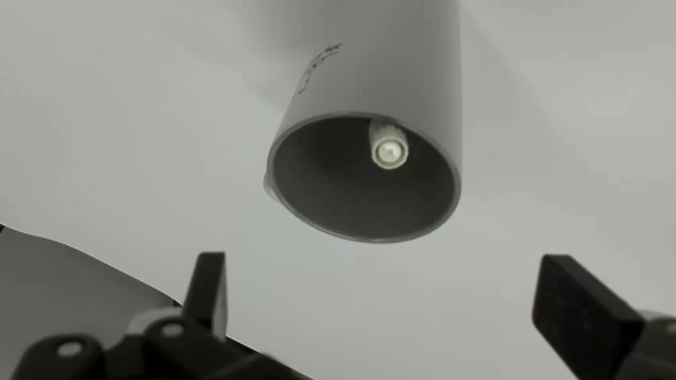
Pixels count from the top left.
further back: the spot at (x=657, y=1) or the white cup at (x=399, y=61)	The spot at (x=657, y=1).
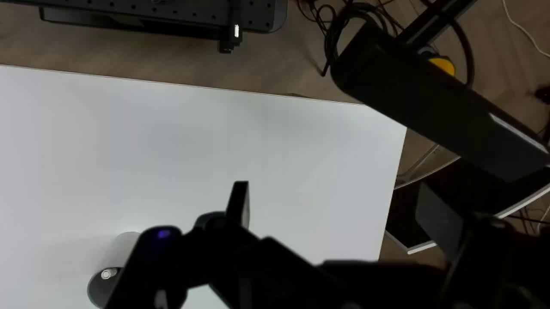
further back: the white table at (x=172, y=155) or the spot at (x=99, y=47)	The spot at (x=99, y=47).
